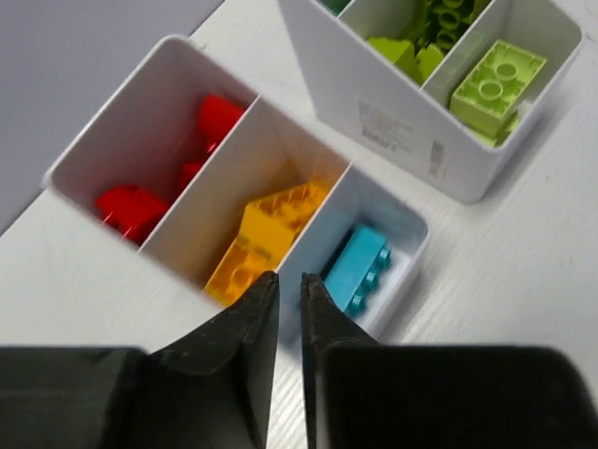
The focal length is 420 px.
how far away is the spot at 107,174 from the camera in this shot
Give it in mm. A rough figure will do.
The depth at the spot at 107,174 is 204 millimetres.

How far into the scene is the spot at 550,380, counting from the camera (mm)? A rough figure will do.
Looking through the camera, the spot at 550,380 is about 31 millimetres away.

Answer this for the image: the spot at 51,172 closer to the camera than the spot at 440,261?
yes

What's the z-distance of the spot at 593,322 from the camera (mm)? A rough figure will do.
Relative to the camera, the spot at 593,322 sits at a depth of 235 millimetres.

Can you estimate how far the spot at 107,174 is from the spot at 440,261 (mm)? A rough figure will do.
A string stretched from the spot at 440,261 to the spot at 107,174 would measure 201 millimetres.

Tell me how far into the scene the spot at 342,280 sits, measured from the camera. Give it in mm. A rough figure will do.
In this image, the depth of the spot at 342,280 is roughly 238 millimetres.

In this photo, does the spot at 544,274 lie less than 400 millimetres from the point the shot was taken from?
yes

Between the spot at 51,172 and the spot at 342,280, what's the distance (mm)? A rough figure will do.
Measured in 3D, the distance from the spot at 51,172 to the spot at 342,280 is 155 millimetres.

